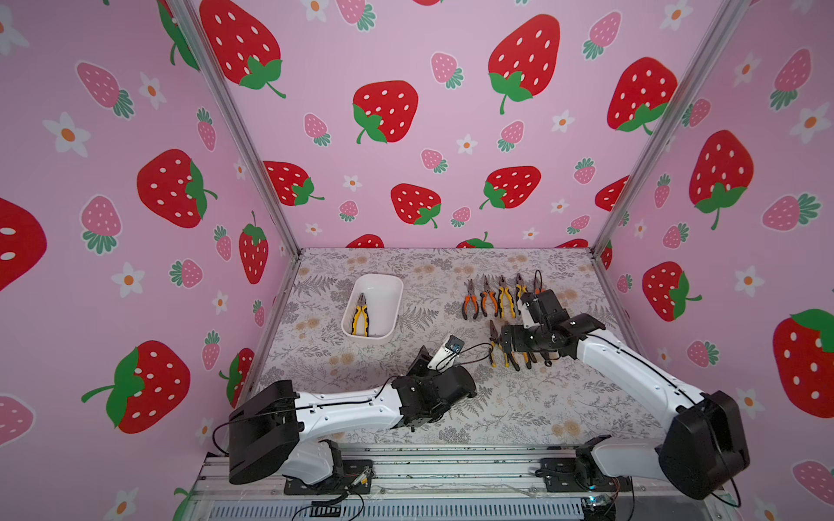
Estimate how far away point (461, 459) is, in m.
0.786
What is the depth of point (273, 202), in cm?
106.1
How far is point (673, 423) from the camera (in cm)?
42.0
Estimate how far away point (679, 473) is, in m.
0.437
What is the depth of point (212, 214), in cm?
78.4
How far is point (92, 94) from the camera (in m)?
0.522
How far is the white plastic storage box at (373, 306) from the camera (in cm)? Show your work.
Endpoints: (368, 340), (378, 273)
Real span ≈ 22.5 cm
Span in pixels = √((378 - 368)² + (340 - 273)²) = 68 px
Focal length ≈ 320 px
Depth = focal length · real span / span in pixels = 320 · 22.5 / 68 = 105.9 cm
